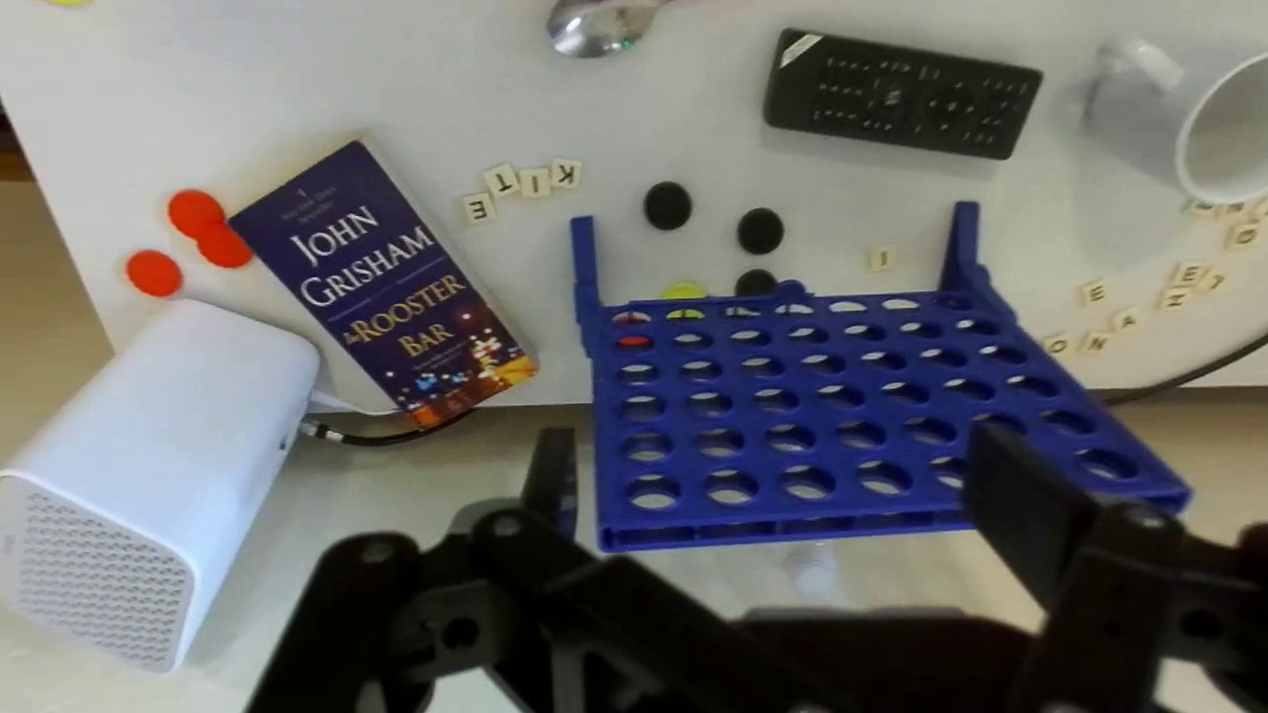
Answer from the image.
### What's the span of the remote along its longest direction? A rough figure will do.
It measures roughly 6 inches.

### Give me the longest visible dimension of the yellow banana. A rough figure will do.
I'd need a view that shows the yellow banana, and this one doesn't.

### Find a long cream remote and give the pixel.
I don't see the long cream remote anywhere in the frame.

